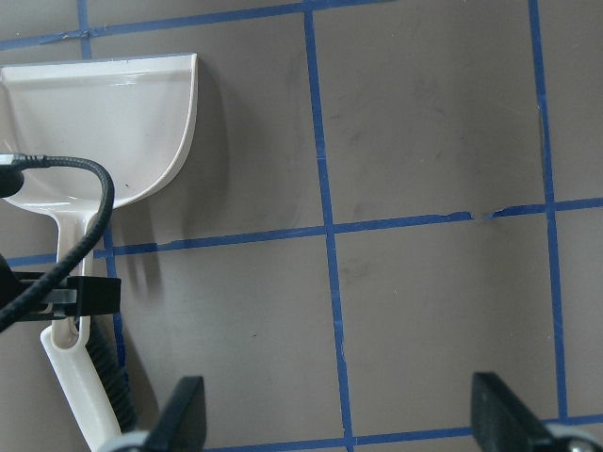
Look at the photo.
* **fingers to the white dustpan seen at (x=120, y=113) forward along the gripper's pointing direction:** 32.2cm
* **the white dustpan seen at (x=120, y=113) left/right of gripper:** left
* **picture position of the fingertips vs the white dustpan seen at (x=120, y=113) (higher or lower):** lower
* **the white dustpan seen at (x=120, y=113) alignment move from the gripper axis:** left: 21.0cm / up: 15.0cm
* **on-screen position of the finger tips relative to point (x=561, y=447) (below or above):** above
